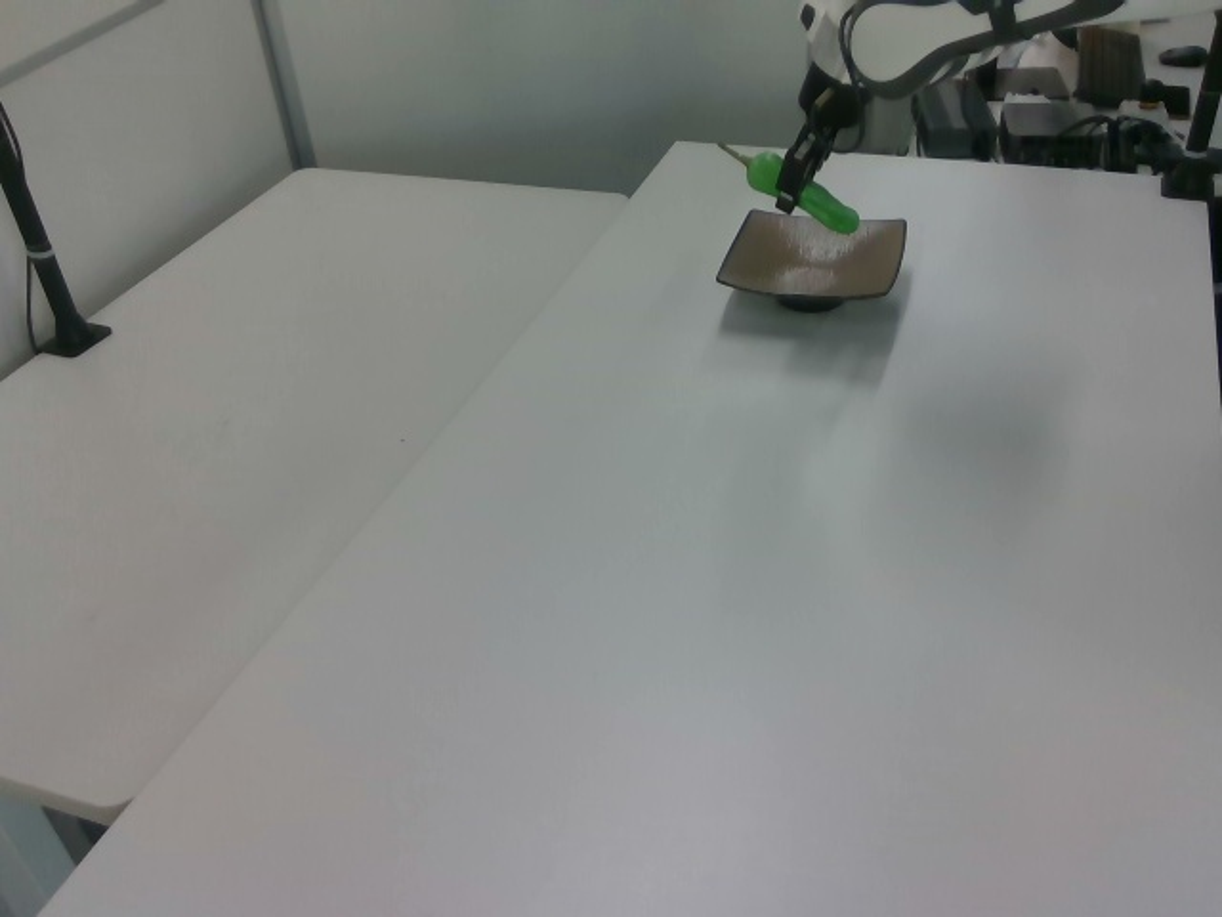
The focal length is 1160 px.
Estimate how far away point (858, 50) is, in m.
1.07
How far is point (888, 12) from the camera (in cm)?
104.1
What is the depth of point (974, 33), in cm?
100.4
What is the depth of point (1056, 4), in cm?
95.5
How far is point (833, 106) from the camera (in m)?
1.24
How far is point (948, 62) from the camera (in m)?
1.04
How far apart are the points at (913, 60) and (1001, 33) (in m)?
0.08
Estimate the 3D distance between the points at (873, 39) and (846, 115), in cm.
19.0
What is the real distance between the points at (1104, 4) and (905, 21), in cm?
16.7
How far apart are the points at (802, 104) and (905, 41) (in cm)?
22.9
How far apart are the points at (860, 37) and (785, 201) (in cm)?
29.4
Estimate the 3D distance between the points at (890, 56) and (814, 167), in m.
0.26
